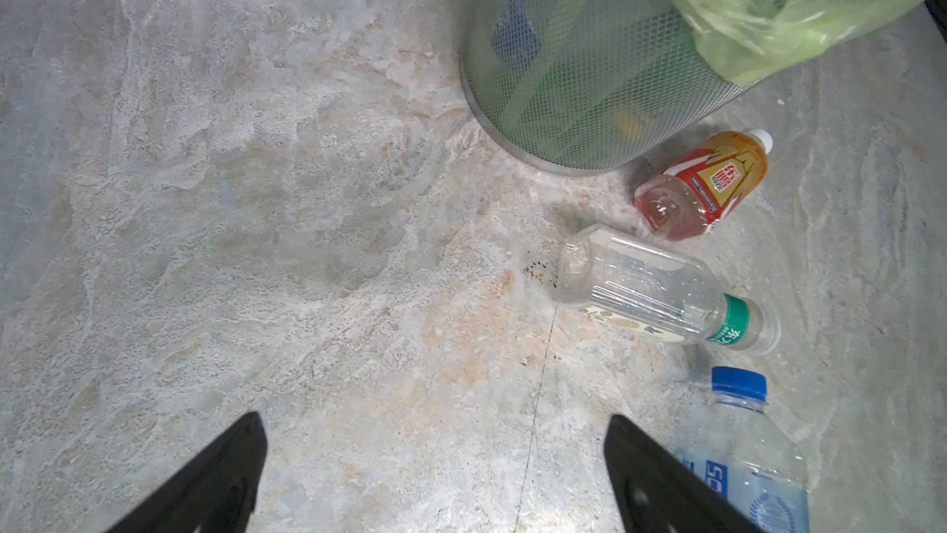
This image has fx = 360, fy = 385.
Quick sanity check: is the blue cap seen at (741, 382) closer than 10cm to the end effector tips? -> No.
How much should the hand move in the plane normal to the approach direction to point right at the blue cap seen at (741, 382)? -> Right by 22.7cm, down by 12.3cm.
